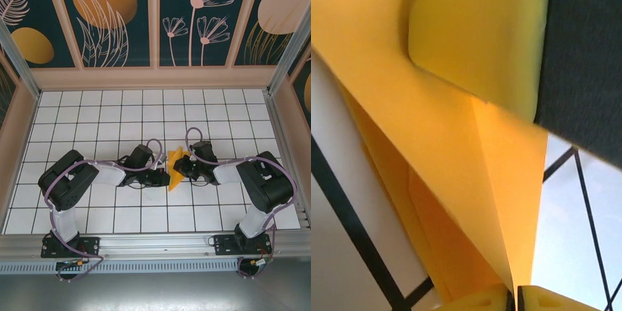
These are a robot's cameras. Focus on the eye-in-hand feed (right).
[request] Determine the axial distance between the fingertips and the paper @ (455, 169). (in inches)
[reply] around 0.6 in
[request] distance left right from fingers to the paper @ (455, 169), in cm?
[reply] left: 1.7 cm
